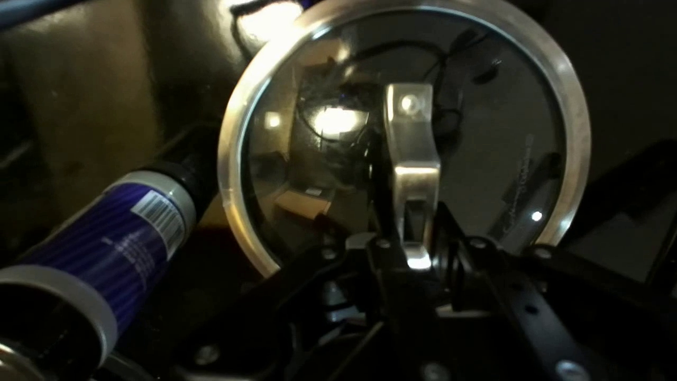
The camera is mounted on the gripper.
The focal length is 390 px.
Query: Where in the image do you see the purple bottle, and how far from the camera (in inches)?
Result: (127,244), 6.0 inches
